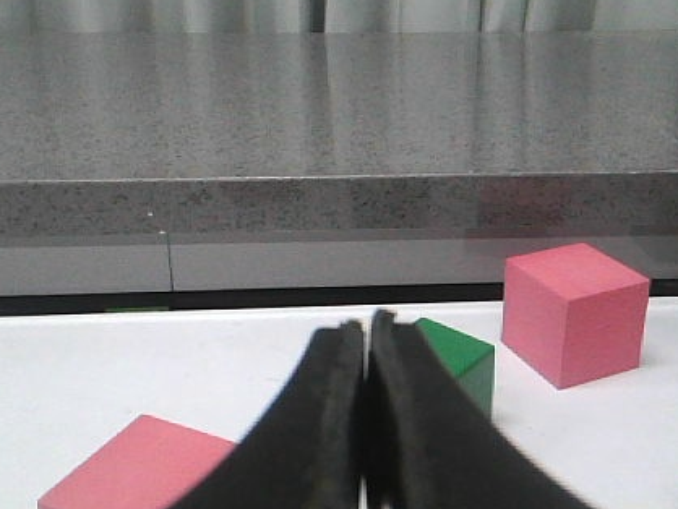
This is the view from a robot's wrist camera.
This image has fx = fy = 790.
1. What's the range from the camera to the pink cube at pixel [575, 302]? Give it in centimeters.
approximately 45.1 centimeters
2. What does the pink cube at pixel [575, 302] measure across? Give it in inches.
approximately 3.3 inches
